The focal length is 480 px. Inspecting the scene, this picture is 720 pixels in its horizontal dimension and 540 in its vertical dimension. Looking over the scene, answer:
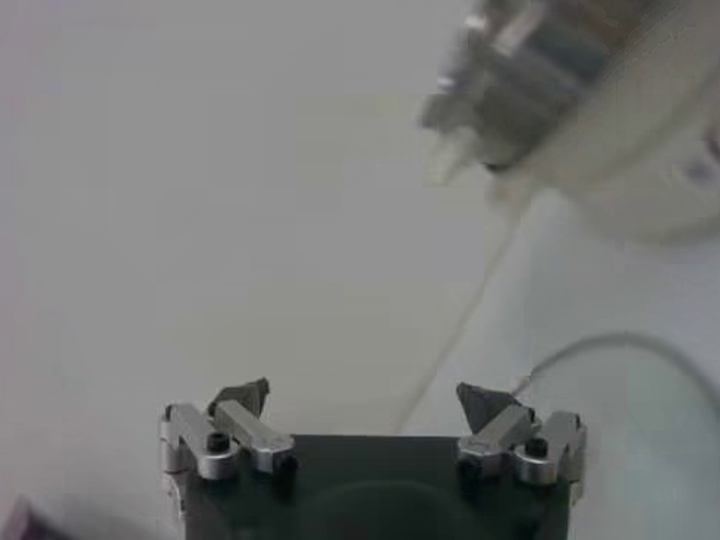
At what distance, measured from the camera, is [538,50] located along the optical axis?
0.29m

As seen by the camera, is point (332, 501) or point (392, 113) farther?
point (392, 113)

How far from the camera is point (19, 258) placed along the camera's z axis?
66.7 cm

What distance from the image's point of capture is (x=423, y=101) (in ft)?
2.22

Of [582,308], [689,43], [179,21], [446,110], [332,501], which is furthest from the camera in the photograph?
[179,21]

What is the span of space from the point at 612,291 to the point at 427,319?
0.31 meters

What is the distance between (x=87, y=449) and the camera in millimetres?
703

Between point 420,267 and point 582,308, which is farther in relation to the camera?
point 420,267

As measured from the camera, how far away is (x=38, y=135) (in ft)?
2.13

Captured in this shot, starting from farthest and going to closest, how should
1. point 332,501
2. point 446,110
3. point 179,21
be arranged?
point 179,21, point 446,110, point 332,501

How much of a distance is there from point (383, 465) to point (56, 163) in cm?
69.6

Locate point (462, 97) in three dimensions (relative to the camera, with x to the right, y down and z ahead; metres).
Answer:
(0.070, -0.117, 0.331)

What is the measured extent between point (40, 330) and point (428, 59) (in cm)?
67.7

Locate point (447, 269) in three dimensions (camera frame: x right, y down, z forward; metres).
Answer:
(0.127, -0.001, 0.704)

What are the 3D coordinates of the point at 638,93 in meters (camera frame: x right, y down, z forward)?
(0.166, -0.105, 0.290)

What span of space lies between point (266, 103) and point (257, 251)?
0.21 metres

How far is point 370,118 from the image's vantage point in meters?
0.68

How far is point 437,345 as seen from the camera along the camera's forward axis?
2.344ft

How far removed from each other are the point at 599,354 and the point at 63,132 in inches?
27.85

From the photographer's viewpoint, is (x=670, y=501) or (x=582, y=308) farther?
(x=582, y=308)

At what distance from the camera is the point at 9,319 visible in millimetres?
679

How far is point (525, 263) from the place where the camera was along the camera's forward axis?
1.995 feet

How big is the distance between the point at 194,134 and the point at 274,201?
0.14 meters
